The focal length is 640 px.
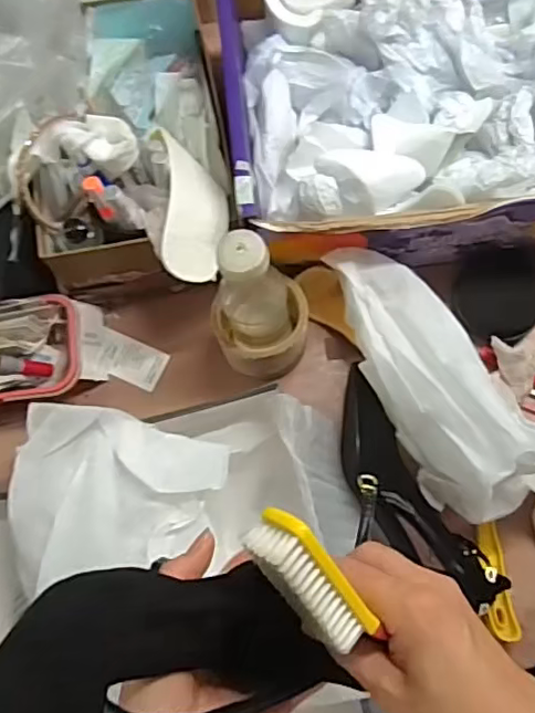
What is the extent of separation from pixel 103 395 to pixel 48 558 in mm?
219

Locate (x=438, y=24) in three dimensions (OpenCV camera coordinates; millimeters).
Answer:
(173, -336, 612)

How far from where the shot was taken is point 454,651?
0.313 m

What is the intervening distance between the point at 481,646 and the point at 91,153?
474 mm

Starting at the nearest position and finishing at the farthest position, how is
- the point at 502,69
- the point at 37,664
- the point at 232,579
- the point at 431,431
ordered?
the point at 37,664 < the point at 232,579 < the point at 431,431 < the point at 502,69

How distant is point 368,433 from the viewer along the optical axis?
0.564 metres

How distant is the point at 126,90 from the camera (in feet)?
2.342

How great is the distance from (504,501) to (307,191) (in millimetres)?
318

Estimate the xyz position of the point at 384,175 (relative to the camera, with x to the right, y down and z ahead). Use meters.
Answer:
(0.106, -0.164, 0.561)

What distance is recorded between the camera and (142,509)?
52.1 cm

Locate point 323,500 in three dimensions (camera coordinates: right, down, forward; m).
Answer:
(0.048, 0.120, 0.544)

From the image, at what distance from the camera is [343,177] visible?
575 mm

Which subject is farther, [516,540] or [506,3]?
[506,3]

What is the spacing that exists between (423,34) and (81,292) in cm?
43.2

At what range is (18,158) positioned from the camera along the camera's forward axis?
1.844ft

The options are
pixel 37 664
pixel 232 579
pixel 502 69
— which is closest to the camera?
pixel 37 664

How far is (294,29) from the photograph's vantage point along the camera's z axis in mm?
647

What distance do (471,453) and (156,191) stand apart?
1.204 ft

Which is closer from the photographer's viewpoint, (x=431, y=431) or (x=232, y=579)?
(x=232, y=579)

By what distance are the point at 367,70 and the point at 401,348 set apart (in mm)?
303

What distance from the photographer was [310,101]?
63.5cm

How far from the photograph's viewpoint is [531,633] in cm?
56.7

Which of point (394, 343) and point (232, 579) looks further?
point (394, 343)
